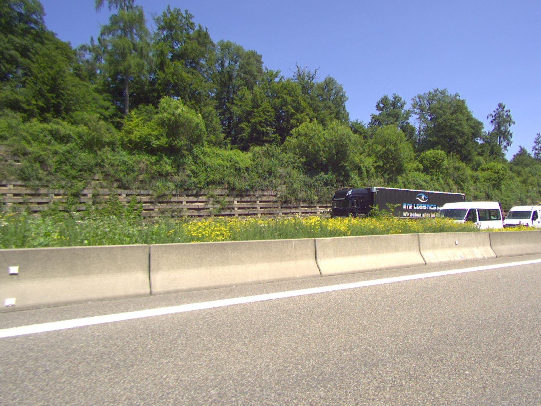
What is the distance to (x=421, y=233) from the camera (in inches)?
366

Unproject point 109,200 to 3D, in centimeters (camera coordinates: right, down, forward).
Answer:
(-1253, -22, 2616)

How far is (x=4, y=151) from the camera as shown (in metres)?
23.7

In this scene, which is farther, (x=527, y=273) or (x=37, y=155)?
(x=37, y=155)

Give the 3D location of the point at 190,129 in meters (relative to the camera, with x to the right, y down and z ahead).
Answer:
(-7.06, -6.32, 29.76)

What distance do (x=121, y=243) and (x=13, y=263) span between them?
1.60 metres

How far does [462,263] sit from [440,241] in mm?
902

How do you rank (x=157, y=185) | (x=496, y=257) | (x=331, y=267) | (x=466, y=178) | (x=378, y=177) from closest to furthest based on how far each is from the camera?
(x=331, y=267), (x=496, y=257), (x=157, y=185), (x=378, y=177), (x=466, y=178)

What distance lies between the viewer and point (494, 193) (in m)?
54.9

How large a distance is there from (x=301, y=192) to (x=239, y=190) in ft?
23.4

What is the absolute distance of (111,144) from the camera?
27.8 m

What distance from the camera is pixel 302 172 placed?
119 feet

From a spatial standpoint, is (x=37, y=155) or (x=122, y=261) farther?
(x=37, y=155)

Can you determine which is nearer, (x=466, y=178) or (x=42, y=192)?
(x=42, y=192)

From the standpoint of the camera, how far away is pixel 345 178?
3917cm

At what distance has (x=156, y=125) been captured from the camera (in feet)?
93.5

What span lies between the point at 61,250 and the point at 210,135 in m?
45.5

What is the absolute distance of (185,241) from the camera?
6.02 meters

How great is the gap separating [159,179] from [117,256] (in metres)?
24.1

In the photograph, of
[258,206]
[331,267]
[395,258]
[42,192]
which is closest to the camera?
[331,267]

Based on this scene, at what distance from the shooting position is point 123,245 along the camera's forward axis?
5511 millimetres

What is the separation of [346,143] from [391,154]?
30.7ft

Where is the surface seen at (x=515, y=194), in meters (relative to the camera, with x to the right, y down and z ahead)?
(43.46, -1.38, 58.23)
